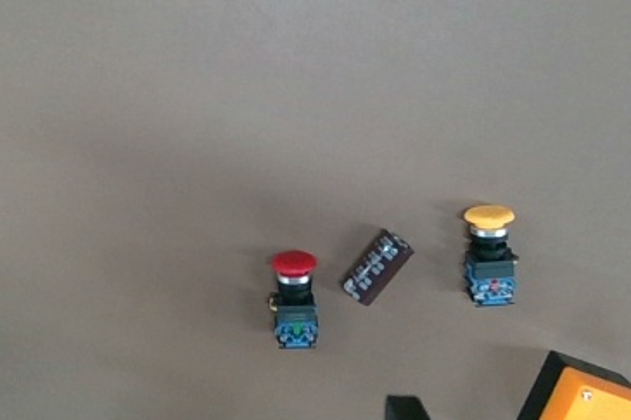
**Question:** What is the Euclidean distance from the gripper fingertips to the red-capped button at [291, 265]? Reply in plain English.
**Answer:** I estimate 394 millimeters.

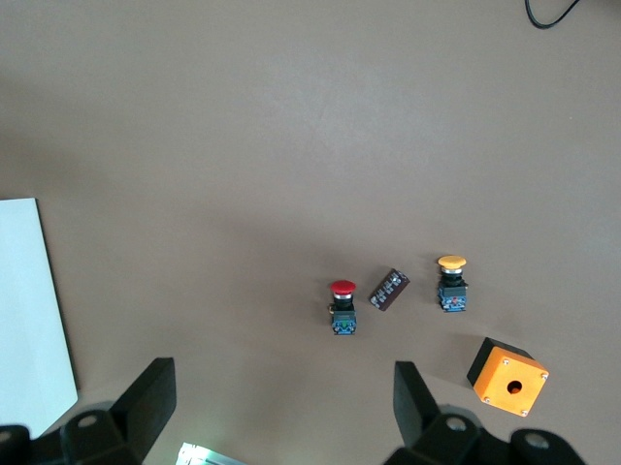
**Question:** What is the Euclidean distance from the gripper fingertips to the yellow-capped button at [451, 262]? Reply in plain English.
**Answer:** I estimate 436 millimeters.

